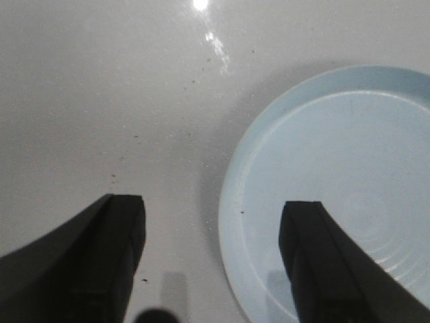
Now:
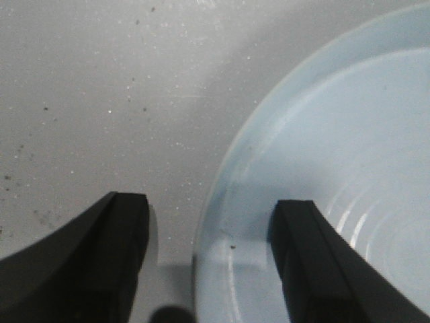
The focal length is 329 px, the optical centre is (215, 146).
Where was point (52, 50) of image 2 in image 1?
[139, 105]
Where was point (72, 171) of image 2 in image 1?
[149, 171]
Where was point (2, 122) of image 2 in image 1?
[111, 145]
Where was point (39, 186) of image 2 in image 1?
[131, 180]
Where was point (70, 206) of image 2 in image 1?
[147, 191]
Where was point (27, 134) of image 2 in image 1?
[125, 150]
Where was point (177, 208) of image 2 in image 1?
[209, 191]
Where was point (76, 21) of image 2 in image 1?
[152, 89]
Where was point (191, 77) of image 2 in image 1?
[215, 115]
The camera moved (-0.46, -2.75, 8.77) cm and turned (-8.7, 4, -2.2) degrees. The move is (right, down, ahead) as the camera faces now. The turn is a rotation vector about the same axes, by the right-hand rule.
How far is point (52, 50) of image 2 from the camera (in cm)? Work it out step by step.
In image 1: (139, 105)
Lens distortion: small
With the camera's turn undone = (139, 105) rotated by (8.7, -4, 2.2) degrees = (114, 48)
Disparity in x = 114 - 52 = 62 px
Pixels from centre = 114 - 215 = -101 px
Depth = (focal length · move right - pixels from centre · move ahead) / disparity = (329 · (-0.46) - (-101) · 8.77) / 62 = (-151.34 - (-885.77)) / 62 = 734.43 / 62 = 11.8 cm
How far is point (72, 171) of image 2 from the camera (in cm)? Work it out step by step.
In image 1: (149, 171)
Lens distortion: small
With the camera's turn undone = (149, 171) rotated by (8.7, -4, 2.2) degrees = (125, 118)
Disparity in x = 125 - 72 = 53 px
Pixels from centre = 125 - 215 = -90 px
Depth = (focal length · move right - pixels from centre · move ahead) / disparity = (329 · (-0.46) - (-90) · 8.77) / 53 = (-151.34 - (-789.3)) / 53 = 637.96 / 53 = 12.0 cm
